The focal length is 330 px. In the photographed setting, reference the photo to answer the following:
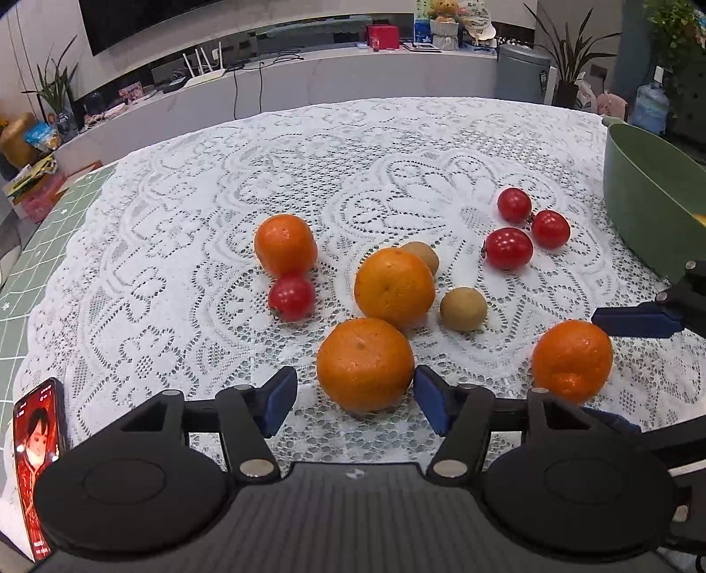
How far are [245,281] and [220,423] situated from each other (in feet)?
0.530

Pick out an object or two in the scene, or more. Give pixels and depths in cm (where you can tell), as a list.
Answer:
- green gridded mat (40, 246)
- orange (364, 364): 14.2 cm
- phone (36, 445)
- green bowl (640, 206)

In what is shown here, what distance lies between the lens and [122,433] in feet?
0.201

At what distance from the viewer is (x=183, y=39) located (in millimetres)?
1105

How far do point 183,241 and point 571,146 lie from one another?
488 mm

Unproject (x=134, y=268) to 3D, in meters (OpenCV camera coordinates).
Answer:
(-0.200, -0.023, 0.250)

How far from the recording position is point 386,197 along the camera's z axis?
0.280 m

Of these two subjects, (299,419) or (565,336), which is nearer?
(565,336)

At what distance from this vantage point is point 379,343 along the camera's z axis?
14.8cm

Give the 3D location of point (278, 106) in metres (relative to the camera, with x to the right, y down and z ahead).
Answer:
(-0.351, -0.863, 1.304)

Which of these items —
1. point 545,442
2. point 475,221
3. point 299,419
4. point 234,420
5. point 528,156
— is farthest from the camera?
point 528,156

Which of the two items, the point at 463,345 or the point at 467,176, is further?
the point at 467,176

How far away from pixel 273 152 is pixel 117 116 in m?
1.521

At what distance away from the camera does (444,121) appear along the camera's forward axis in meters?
0.387

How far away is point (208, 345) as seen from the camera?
197 millimetres

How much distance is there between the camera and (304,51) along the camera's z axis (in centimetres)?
130.4

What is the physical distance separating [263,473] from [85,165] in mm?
2037

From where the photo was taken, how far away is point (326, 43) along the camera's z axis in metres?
1.339
